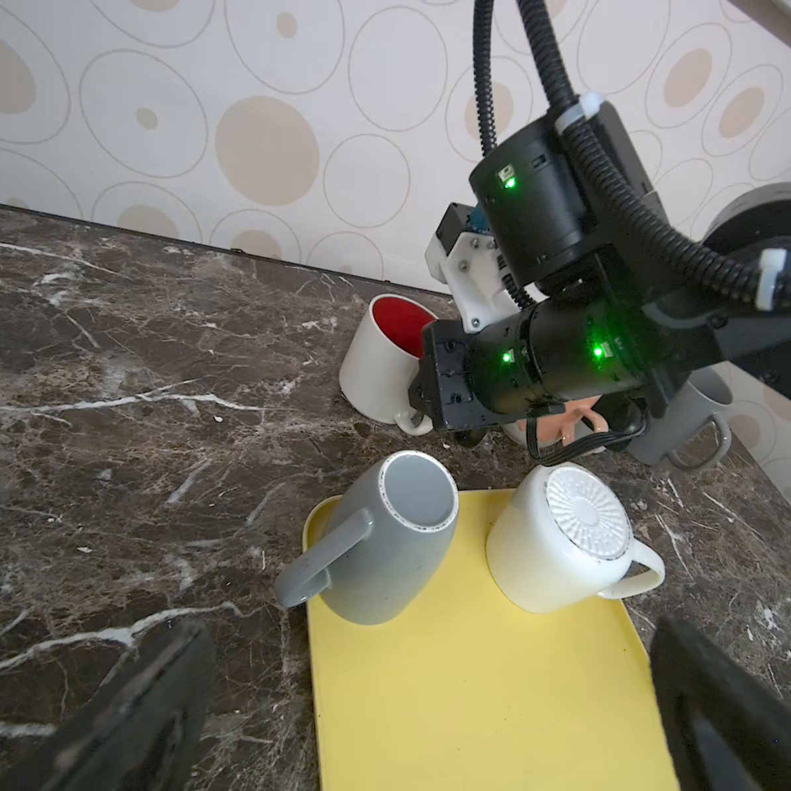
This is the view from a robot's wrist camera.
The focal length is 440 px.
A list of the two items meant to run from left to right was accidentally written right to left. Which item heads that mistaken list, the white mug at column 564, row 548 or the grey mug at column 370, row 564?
The white mug.
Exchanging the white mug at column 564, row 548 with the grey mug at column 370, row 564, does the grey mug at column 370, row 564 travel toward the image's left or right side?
Right.
